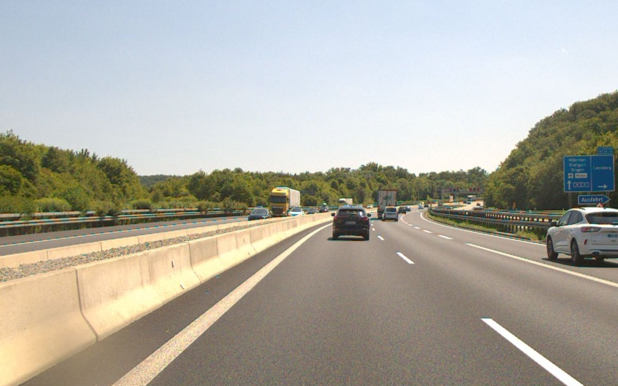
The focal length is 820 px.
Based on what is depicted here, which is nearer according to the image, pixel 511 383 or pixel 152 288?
pixel 511 383

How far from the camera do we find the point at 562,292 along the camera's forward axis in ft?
50.2

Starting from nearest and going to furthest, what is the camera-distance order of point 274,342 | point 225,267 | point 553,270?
point 274,342, point 225,267, point 553,270

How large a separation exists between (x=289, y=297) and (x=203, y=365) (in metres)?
6.05

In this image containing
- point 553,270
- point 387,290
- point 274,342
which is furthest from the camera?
point 553,270

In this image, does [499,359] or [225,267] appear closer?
[499,359]

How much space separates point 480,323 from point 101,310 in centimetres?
492

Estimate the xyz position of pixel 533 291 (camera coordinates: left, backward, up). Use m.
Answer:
(-4.28, -15.42, -1.80)

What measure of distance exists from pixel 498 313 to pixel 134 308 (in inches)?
207

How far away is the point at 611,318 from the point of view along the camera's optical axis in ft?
38.1

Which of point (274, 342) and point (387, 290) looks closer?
point (274, 342)

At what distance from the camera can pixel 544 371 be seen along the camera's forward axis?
306 inches

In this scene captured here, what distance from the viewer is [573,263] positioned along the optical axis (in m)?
24.3

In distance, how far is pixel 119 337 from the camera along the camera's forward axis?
9.79 m

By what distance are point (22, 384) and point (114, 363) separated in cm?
112

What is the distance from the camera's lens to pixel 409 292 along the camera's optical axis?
15.3 meters

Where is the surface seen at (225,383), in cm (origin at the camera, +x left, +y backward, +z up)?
(74, -737, -162)

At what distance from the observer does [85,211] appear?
5966 cm

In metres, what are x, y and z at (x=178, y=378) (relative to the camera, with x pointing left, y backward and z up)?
(1.17, -7.49, -1.60)

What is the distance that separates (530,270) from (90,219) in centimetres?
4488

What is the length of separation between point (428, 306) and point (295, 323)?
2975 mm

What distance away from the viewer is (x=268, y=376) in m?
7.58

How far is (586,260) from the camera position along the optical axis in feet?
74.7
